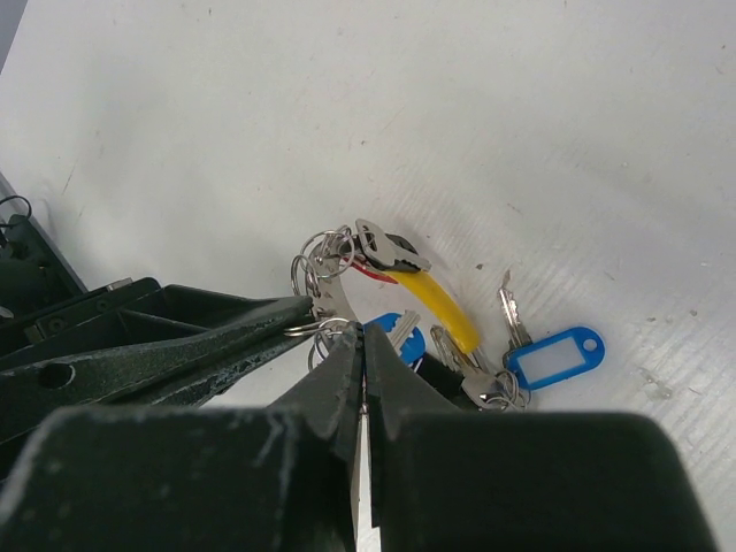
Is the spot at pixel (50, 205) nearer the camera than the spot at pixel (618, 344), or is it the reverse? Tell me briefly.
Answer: Looks like the spot at pixel (618, 344).
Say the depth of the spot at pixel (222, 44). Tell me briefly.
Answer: Estimated at 35.2 centimetres.
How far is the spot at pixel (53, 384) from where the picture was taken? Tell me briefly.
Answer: Around 13.4 centimetres.
